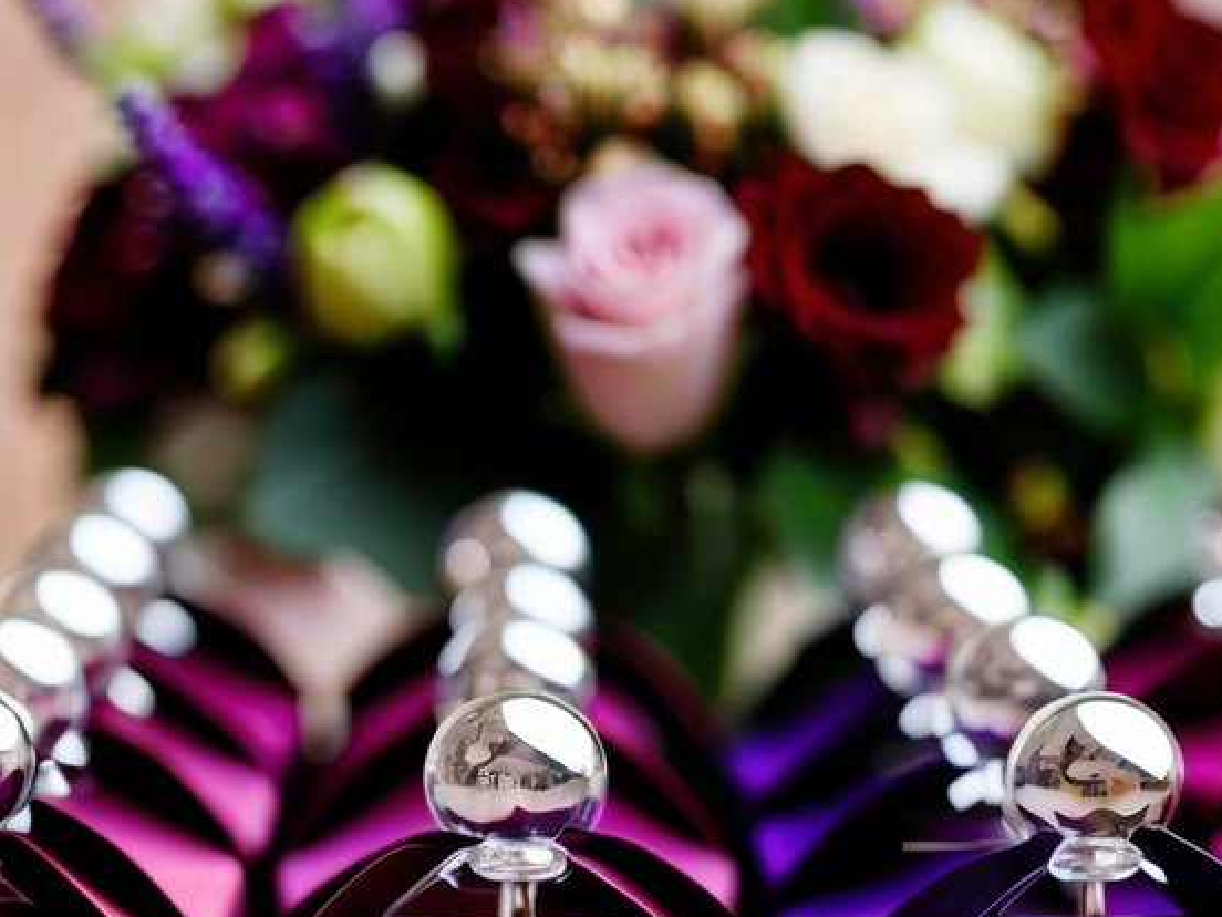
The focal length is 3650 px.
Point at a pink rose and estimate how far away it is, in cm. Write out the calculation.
Location: (643, 300)
Opposite edges: (636, 165), (651, 452)
Size in pixels = √((651 - 636)² + (452 - 165)²) = 287 px
Real size ≈ 5.1 cm
Distance = focal length × real size / size in pixels = 3650 × 5.1 / 287 = 64.9 cm
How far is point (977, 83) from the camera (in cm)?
67.1
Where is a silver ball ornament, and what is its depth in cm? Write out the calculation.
Location: (1092, 780)
Opposite edges: (1068, 880), (1116, 694)
Size in pixels = √((1116 - 1068)² + (880 - 694)²) = 192 px
Real size ≈ 2.5 cm
Distance = focal length × real size / size in pixels = 3650 × 2.5 / 192 = 47.5 cm
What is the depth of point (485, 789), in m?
0.471
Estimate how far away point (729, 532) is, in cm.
70.0
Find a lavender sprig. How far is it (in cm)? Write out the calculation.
Location: (198, 180)
Opposite edges: (120, 89), (271, 262)
Size in pixels = √((271 - 120)² + (262 - 89)²) = 230 px
Real size ≈ 4.1 cm
Distance = focal length × real size / size in pixels = 3650 × 4.1 / 230 = 65.1 cm
